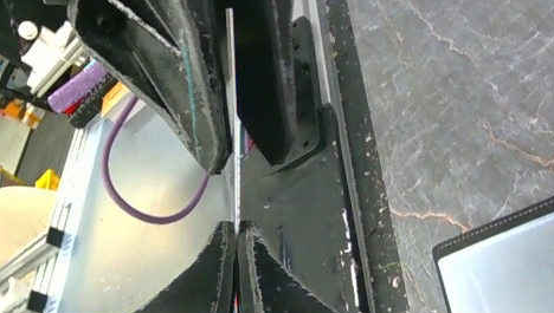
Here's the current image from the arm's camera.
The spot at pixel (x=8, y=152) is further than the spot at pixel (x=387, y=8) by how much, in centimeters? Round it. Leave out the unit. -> 387
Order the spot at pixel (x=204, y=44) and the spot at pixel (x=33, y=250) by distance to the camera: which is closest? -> spot at pixel (x=204, y=44)
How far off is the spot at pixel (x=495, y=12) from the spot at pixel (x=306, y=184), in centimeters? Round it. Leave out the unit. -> 20
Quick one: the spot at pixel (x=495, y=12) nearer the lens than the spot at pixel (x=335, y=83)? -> Yep.
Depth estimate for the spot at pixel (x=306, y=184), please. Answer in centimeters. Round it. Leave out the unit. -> 45
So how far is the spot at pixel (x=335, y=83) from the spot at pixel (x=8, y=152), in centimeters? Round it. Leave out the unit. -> 457
